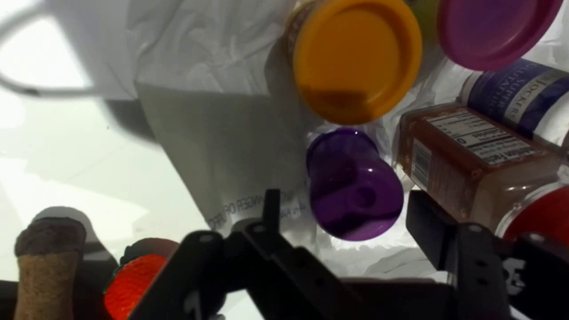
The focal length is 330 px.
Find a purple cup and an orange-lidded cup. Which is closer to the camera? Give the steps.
Purple cup: pixel (356, 189), depth ≈ 15.2 cm
Orange-lidded cup: pixel (354, 45), depth ≈ 12.2 cm
Depths: 12.2 < 15.2
Closer: orange-lidded cup
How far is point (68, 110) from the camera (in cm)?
16.3
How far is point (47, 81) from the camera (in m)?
0.154
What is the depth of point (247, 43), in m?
0.151
